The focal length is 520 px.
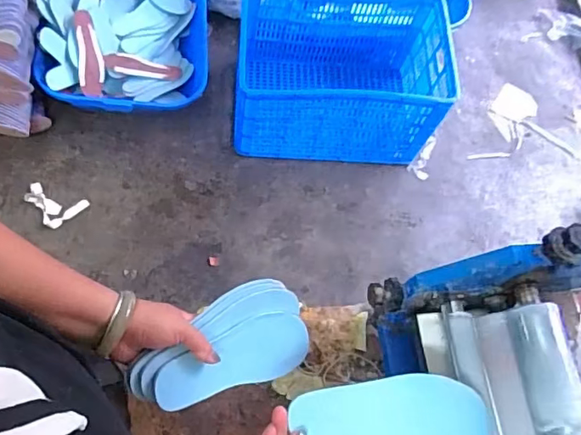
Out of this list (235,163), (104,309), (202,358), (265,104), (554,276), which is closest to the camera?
(104,309)

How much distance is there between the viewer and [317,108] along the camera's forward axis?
1476 mm

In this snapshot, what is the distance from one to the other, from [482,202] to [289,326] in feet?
4.13

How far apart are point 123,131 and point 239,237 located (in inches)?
20.67

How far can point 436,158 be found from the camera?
177.6 centimetres

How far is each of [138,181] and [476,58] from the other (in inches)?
49.14

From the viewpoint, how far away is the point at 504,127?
1867mm

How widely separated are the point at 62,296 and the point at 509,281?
1.594 ft

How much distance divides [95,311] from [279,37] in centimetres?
146.8

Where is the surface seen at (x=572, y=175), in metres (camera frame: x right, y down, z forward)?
(0.876, -0.119, 1.817)

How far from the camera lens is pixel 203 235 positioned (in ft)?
5.00

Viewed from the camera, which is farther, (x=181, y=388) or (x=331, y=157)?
(x=331, y=157)

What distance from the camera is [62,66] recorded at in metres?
1.48

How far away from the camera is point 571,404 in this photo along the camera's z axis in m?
0.55

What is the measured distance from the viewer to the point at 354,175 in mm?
1698

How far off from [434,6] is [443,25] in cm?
6.6

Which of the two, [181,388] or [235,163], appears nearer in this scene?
[181,388]

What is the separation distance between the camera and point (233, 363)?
565mm

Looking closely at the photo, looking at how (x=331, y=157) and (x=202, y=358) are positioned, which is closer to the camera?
(x=202, y=358)

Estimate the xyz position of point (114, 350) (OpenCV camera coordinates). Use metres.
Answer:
(-0.174, 0.131, 0.476)

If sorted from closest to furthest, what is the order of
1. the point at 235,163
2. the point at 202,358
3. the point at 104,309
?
1. the point at 104,309
2. the point at 202,358
3. the point at 235,163

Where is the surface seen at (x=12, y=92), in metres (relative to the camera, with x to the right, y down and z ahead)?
(-0.777, -0.344, 1.373)

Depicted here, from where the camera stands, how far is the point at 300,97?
142.2 cm
